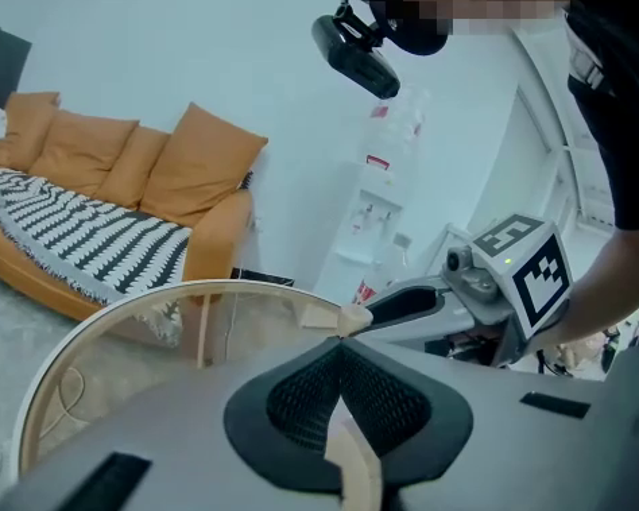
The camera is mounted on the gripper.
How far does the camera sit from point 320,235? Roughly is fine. around 1.25 m
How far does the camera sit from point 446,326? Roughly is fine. around 0.14 m
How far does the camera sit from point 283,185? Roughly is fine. around 1.07 m
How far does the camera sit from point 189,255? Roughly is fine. around 0.41 m
